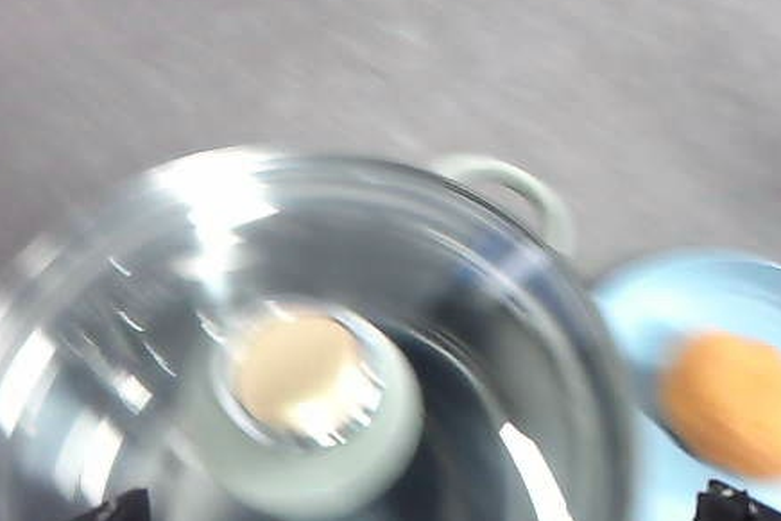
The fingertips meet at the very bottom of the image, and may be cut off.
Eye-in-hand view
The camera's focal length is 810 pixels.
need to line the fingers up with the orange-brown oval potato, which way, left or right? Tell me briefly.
Looks like right.
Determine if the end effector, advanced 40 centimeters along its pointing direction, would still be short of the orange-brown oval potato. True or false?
false
